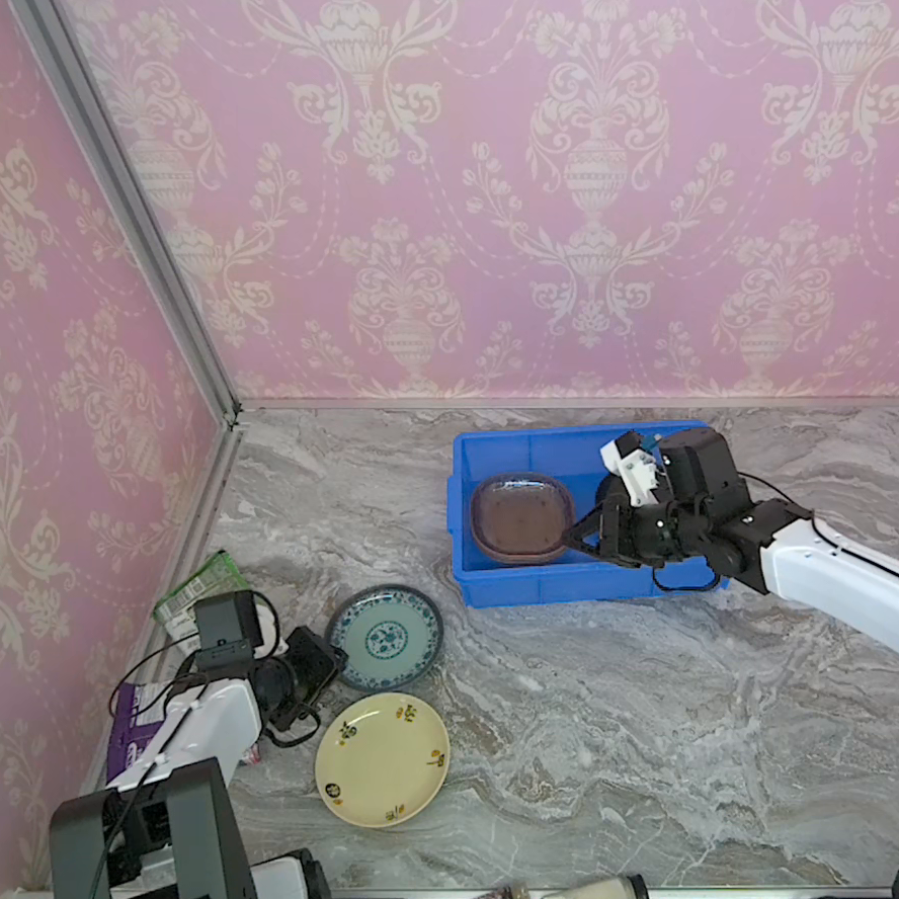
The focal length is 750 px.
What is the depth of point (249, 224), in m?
1.027
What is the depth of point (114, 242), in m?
0.972
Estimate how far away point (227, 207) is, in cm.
100.0
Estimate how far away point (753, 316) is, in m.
1.139
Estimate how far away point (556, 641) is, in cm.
97.0
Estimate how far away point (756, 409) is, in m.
1.235
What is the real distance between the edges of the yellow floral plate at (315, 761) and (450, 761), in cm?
15.4
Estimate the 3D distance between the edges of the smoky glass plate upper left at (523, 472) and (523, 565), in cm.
14.8
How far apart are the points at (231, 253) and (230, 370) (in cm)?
23.5
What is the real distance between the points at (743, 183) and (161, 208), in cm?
76.9
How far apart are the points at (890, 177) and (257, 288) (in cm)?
88.4
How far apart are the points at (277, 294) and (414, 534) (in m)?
0.413
